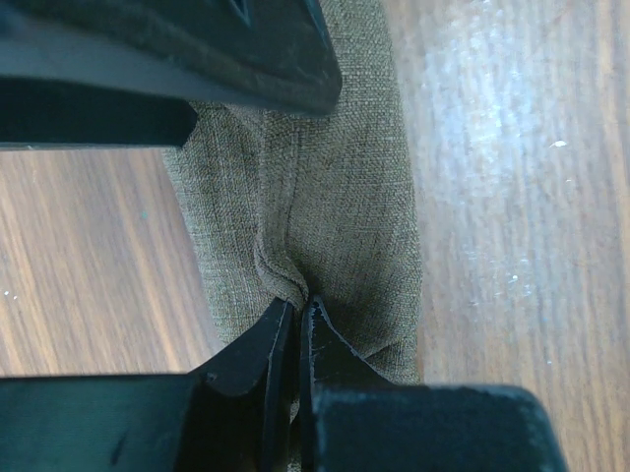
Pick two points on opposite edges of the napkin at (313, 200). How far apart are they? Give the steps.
True size ≈ 8.5 cm
Endpoints: (185, 220), (412, 185)
Size in pixels = √((412 - 185)² + (220 - 185)²) = 230 px
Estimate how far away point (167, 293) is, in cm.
17.1
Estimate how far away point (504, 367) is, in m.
0.147
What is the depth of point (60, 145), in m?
0.088
